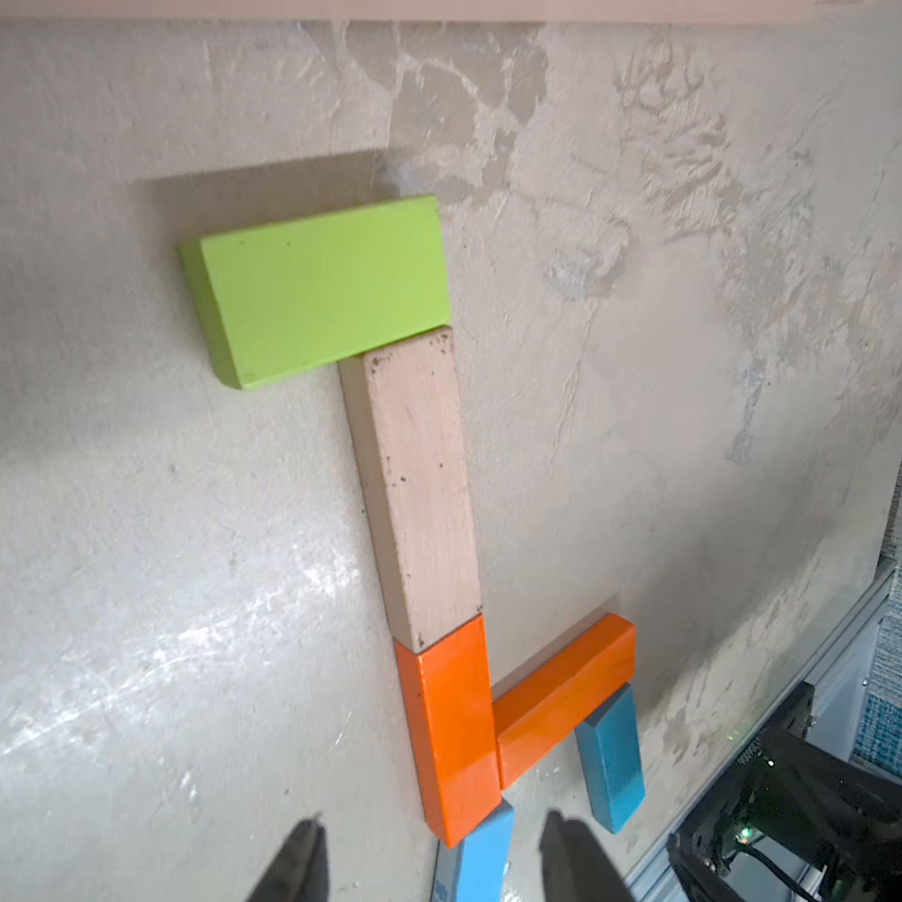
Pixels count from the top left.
Input: Teleop here, how wide is the tan wooden block seen at (x=400, y=381) so I can set the jaws?
Output: ~2.9 centimetres
Input: Looking at this picture, how long is the green block seen at (x=312, y=289)?
Output: ~5.9 centimetres
Input: How long does the tan wooden block seen at (x=400, y=381) measure from end to end?
Output: ~8.4 centimetres
Input: How much distance separates the camera from the blue block seen at (x=471, y=863)?
Output: ~23.6 centimetres
Input: What's the camera's distance to the tan wooden block seen at (x=400, y=381)?
Output: ~15.0 centimetres
